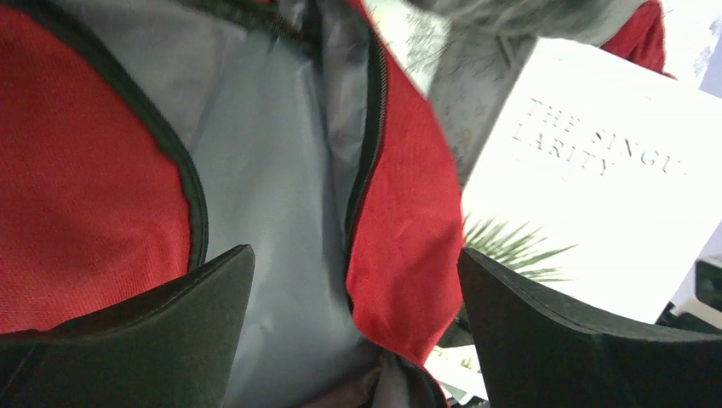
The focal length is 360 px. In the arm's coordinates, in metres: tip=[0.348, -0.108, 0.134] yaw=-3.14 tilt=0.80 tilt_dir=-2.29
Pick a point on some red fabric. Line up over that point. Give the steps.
Red fabric: at (96, 234)
Spot straight below the gripper: (279, 197)
Error right in the picture ≈ -0.090 m
Error up in the picture ≈ 0.002 m
Picture right, in the arm's axes = (cos(yaw), sin(yaw)) = (cos(-3.14), sin(-3.14)) = (-1.000, -0.002)
Picture up, in the arm's axes = (-sin(yaw), cos(yaw)) = (0.002, -1.000)
Move = error right * picture right + error up * picture up = -0.090 * (-1.000, -0.002) + 0.002 * (0.002, -1.000) = (0.090, -0.002) m
New position = tip + move = (0.348, -0.108) + (0.090, -0.002) = (0.438, -0.110) m
Distance to move = sqrt(0.090^2 + (-0.002)^2) = 0.090 m
Lined up already (within 0.02 m)? 0.090 >= 0.02, so no
